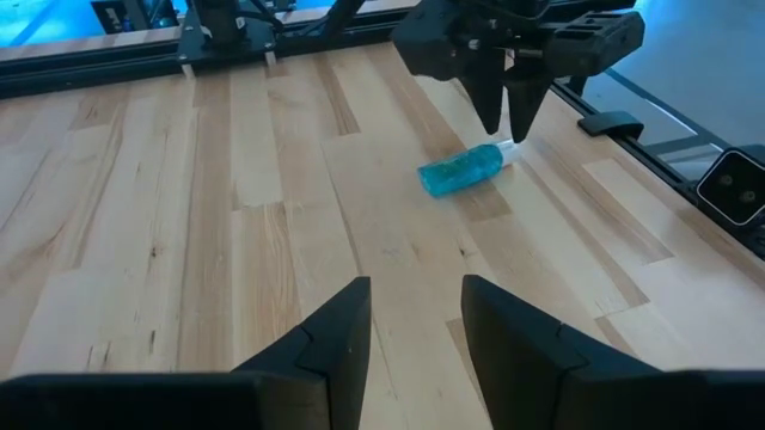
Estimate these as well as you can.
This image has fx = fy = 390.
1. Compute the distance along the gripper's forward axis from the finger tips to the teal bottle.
About 22 centimetres, forward only.
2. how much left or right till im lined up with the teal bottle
Around 5 centimetres to the right.
